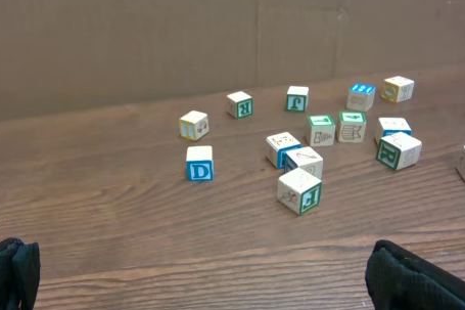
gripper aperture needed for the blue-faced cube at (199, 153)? 29 millimeters
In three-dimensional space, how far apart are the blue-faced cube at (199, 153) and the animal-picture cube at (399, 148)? 219 millimeters
